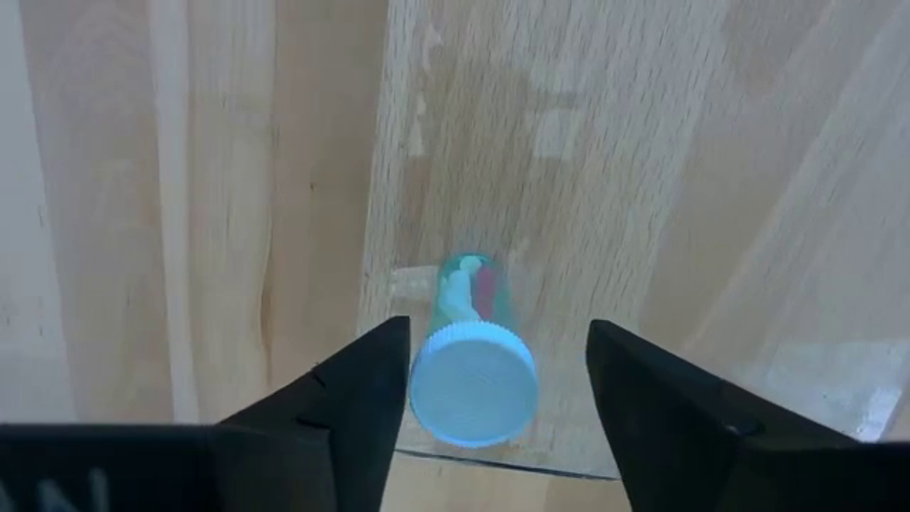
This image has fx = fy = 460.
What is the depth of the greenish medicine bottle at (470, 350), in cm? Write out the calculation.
Actual size: about 2.3 cm
Edge pixels: (424, 337), (535, 369)
Size in the image = sqrt((535 - 424)^2 + (369 - 337)^2) = 116 px
Depth = focal length * actual size / size in the image = 460 * 2.3 / 116 = 9.1 cm
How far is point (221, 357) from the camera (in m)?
0.212
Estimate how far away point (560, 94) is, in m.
0.135
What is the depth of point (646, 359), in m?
0.079
